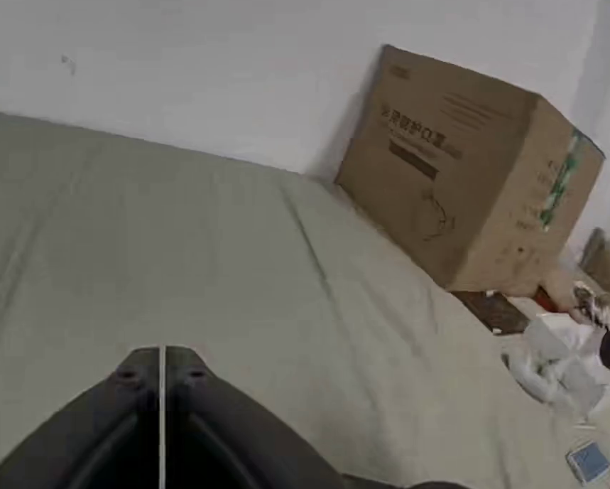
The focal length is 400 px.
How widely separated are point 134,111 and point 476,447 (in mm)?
1075

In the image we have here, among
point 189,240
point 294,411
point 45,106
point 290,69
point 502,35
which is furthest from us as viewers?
point 502,35

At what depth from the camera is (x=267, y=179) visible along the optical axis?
114.3 cm

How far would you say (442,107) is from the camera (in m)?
1.051

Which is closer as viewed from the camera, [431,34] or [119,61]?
[119,61]

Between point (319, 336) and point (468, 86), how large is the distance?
76.4 cm

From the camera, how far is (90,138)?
88.6 cm

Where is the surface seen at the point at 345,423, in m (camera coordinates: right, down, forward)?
(0.061, 0.216, 0.474)

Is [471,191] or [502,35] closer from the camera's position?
[471,191]

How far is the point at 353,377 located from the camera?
0.556m

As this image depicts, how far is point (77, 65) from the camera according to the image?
0.844 meters

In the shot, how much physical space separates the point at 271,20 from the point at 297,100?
26.1 cm

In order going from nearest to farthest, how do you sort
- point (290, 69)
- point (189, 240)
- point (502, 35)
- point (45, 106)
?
point (189, 240), point (45, 106), point (290, 69), point (502, 35)

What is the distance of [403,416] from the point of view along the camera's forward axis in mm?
530

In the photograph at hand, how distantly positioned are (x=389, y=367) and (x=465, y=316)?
374mm

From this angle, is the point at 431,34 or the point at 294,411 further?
the point at 431,34

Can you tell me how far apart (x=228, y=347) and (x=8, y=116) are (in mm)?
862

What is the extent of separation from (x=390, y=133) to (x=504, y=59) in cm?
79.8

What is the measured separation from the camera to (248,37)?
3.346 ft

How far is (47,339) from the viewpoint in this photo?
0.363m

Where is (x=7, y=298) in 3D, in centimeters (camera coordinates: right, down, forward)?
(-33.1, 7.4, 37.3)

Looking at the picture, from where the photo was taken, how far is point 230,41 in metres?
1.005

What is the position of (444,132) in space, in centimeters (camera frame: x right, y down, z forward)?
(38.7, -27.8, 104.4)
